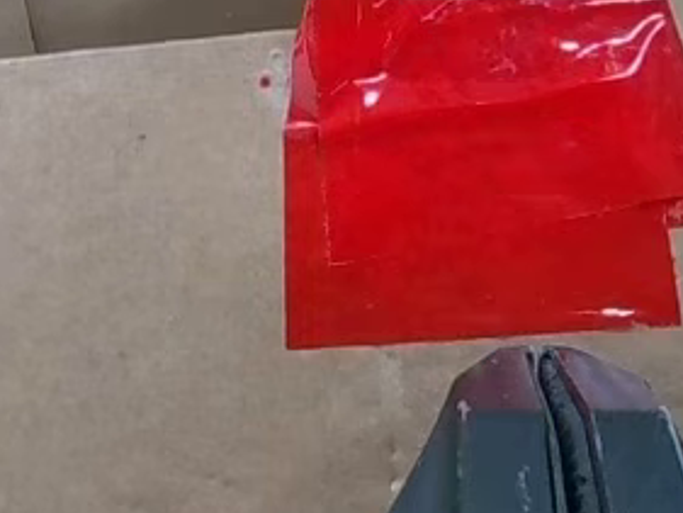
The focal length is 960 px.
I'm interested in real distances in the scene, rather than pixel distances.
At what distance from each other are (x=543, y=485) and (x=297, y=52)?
79 mm

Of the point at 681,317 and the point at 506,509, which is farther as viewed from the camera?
the point at 681,317

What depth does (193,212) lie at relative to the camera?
0.120 meters

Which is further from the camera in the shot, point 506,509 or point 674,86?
point 674,86

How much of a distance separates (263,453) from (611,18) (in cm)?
7.4

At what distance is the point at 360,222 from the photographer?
11.7cm

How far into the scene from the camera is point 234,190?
120 millimetres

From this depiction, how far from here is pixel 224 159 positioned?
12.3 cm

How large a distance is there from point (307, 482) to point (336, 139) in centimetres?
4.4

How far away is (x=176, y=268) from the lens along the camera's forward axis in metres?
0.116

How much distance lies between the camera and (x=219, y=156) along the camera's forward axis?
12.3cm

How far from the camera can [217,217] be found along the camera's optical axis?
0.390 ft

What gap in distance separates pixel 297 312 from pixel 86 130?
0.127 ft

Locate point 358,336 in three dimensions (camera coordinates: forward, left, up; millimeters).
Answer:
(110, -2, -9)

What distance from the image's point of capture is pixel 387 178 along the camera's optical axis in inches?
4.68

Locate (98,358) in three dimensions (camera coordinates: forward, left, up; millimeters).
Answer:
(112, 27, -12)

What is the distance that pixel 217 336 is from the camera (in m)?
0.112

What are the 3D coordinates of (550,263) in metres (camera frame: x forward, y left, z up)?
(0.111, -0.025, -0.001)
